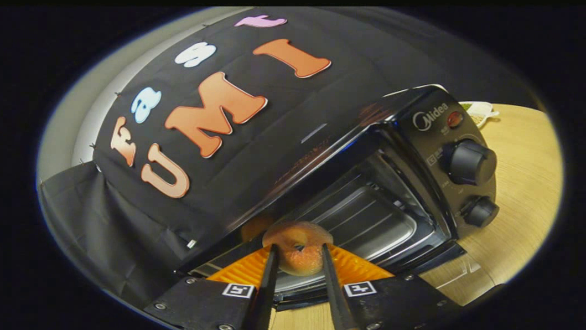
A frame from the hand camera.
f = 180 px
Operator: Which is further off, pixel (x=407, y=118) or pixel (x=235, y=241)?
(1) pixel (x=235, y=241)
(2) pixel (x=407, y=118)
Robot: 1
Operator: Check whether the distance from the camera to pixel (x=297, y=259) exceeds 300 millimetres.
(1) No
(2) Yes
Robot: 1
Operator: Please estimate how far pixel (x=407, y=118) lies from pixel (x=244, y=235).
(1) 148 millimetres
(2) 95 millimetres
(3) 230 millimetres
(4) 359 millimetres
Robot: 1
Operator: Give me the depth of pixel (x=420, y=237).
(1) 129 millimetres
(2) 242 millimetres
Robot: 1
Operator: From this vantage point, how far off is pixel (x=377, y=260)?
(1) 204 millimetres
(2) 144 millimetres
(3) 102 millimetres
(4) 289 millimetres
Robot: 2
Operator: Pixel (x=283, y=254) — depth?
(1) 240 millimetres
(2) 126 millimetres
Robot: 2
